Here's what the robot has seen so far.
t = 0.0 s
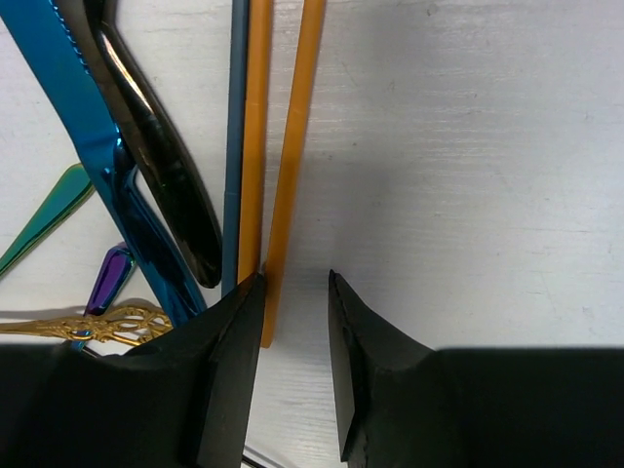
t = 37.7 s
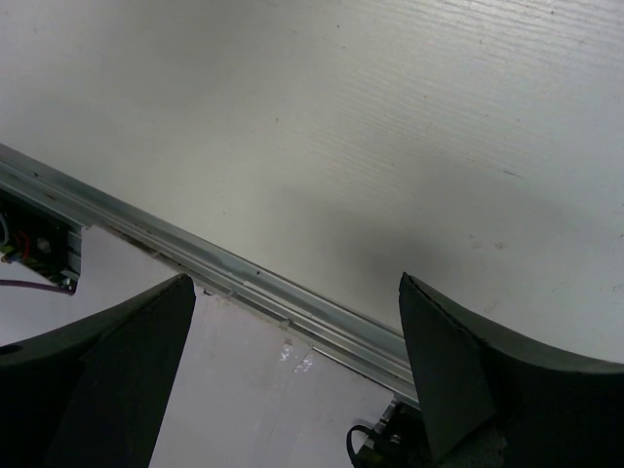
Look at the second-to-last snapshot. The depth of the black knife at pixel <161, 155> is 128 mm.
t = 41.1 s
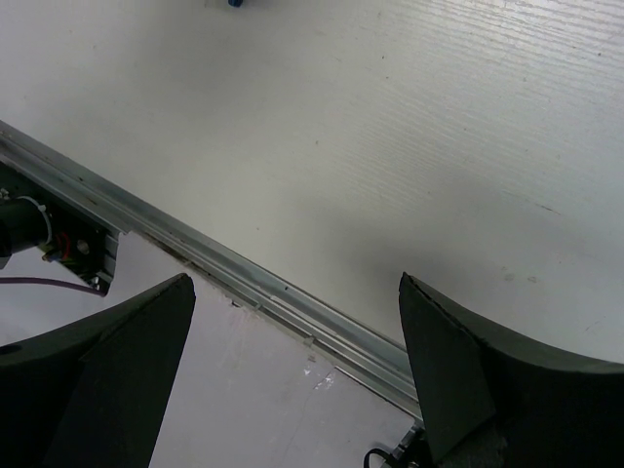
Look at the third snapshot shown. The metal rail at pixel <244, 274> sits 396 mm from the camera.
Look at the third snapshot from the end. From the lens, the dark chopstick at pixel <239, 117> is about 121 mm away.
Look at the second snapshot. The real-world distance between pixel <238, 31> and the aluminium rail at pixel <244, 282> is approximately 227 mm.
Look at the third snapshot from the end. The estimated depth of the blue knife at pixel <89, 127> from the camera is 127 mm.
